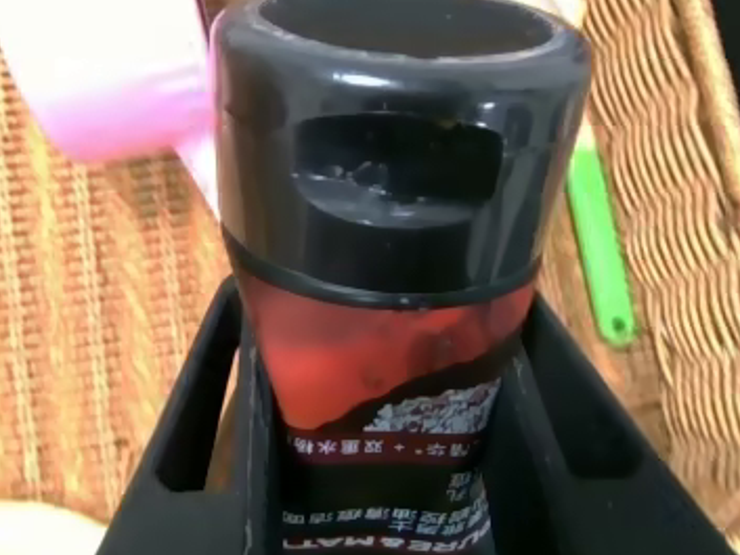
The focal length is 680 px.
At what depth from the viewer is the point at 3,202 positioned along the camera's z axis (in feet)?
0.798

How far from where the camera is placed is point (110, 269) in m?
0.247

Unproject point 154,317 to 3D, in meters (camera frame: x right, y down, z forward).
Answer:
(-0.081, 0.015, 0.247)

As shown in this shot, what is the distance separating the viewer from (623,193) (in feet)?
0.898

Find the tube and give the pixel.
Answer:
(390,176)

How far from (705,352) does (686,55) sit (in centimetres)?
10.2

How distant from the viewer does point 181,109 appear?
0.649 feet

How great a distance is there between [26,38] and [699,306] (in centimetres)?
23.1

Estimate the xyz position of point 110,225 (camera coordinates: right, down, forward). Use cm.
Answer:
(-9.9, -2.0, 25.0)

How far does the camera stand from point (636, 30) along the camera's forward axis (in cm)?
25.6

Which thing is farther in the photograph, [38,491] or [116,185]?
[116,185]

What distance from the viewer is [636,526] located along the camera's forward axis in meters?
0.075

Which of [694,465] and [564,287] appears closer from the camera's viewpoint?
[694,465]

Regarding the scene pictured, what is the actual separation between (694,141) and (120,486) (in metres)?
0.232

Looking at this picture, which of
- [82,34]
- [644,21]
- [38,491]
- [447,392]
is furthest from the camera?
[644,21]

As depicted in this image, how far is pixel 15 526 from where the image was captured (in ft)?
0.721

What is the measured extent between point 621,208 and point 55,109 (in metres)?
0.209

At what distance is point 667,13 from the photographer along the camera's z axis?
0.243 meters
